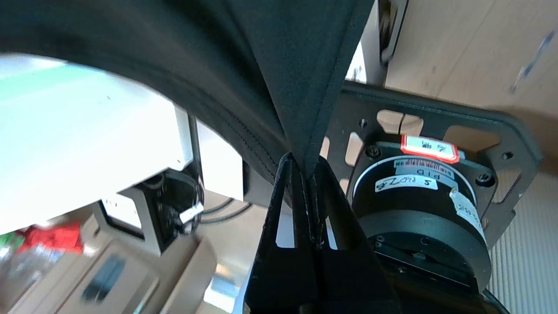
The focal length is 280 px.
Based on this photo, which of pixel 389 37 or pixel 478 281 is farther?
pixel 389 37

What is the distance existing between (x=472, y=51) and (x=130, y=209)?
2.783 ft

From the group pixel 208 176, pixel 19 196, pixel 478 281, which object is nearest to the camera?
pixel 478 281

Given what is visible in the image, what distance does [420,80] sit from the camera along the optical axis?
0.82 metres

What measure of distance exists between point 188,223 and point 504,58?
2.704 ft

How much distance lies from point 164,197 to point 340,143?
0.28m

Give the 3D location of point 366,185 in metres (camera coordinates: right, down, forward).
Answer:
(0.065, 0.019, 0.212)

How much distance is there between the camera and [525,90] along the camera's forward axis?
0.73 m

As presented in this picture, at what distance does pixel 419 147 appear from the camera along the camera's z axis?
0.21 metres

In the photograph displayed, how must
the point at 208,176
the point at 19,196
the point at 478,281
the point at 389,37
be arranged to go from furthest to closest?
the point at 389,37 > the point at 208,176 > the point at 19,196 > the point at 478,281

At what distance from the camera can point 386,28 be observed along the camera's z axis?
22.81 inches

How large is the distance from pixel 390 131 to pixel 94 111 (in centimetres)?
25.8

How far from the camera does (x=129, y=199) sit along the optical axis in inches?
15.68

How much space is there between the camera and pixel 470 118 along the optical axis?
0.20 meters

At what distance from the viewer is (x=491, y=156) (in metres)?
0.21

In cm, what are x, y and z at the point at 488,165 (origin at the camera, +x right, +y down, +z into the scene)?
(15.4, 0.4, 20.6)

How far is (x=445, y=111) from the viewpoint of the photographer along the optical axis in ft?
0.68

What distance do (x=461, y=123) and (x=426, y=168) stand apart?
0.150 ft

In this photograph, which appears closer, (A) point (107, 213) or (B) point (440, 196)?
(B) point (440, 196)

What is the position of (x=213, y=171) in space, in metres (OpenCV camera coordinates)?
(-0.079, 0.014, 0.338)

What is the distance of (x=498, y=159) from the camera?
20.8cm

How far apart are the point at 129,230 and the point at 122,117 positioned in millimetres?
268

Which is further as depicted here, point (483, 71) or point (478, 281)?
point (483, 71)
